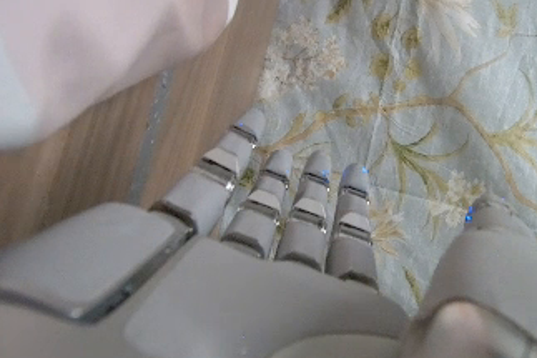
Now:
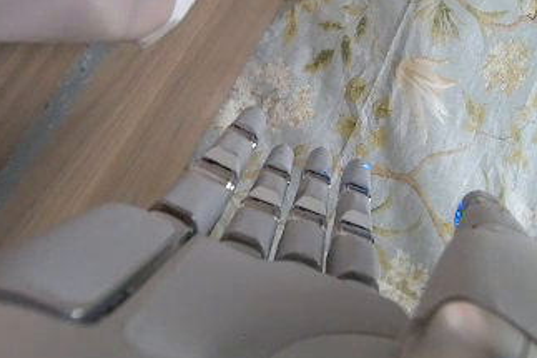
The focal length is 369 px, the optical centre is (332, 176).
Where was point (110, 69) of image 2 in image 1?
[180, 77]
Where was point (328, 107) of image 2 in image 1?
[358, 52]
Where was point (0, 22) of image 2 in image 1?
[137, 73]
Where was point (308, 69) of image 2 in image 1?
[331, 19]
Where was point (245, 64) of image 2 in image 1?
[270, 31]
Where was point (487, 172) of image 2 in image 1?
[528, 73]
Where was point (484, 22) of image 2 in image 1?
out of view
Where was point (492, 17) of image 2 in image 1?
out of view
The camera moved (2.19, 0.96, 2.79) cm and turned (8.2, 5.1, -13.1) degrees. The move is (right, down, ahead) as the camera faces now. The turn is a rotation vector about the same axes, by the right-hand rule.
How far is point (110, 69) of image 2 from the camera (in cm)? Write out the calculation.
In image 1: (180, 77)
Lens distortion: small, but non-square pixels can throw off triangulation
Estimated depth: about 23.3 cm
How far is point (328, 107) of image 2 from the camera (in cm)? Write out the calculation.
In image 1: (358, 52)
Lens distortion: small, but non-square pixels can throw off triangulation
Estimated depth: about 51.0 cm
